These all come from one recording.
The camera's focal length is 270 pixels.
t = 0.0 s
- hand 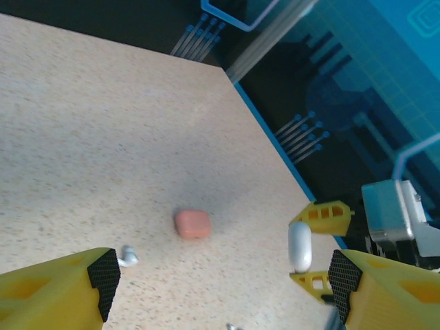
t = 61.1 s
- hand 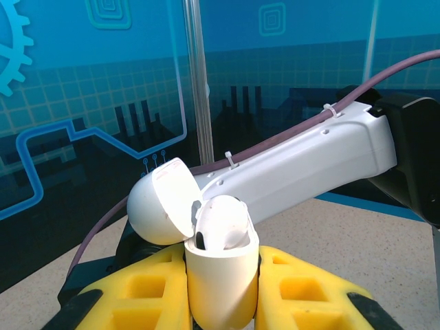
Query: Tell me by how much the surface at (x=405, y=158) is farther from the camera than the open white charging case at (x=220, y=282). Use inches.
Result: 5.2
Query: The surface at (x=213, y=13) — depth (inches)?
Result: 31.4
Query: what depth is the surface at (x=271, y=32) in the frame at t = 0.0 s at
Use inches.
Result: 31.7
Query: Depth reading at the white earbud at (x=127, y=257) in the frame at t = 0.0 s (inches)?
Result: 12.7
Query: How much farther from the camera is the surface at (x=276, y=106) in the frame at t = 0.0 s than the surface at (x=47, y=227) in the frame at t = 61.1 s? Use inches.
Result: 10.9
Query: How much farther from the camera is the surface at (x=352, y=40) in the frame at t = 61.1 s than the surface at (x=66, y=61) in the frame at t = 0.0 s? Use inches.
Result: 7.3
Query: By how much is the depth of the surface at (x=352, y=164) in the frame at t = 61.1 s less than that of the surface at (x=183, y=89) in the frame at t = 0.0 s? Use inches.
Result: 16.7
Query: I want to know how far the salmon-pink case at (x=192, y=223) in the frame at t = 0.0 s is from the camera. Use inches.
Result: 15.9
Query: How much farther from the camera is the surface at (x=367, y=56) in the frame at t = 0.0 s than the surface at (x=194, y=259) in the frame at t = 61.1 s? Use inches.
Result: 24.5
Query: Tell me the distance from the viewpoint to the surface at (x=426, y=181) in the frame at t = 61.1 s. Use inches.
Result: 8.1
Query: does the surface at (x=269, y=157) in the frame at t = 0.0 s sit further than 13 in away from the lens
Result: Yes
